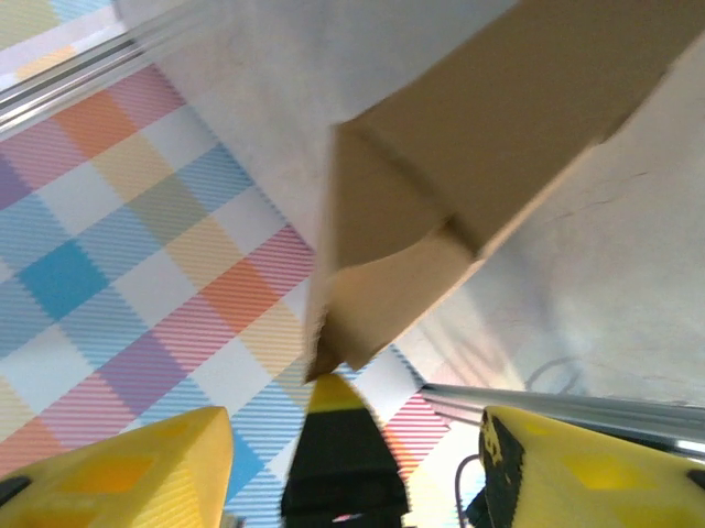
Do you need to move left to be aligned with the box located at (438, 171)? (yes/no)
no
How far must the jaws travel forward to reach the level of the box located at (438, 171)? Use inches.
1.1 inches
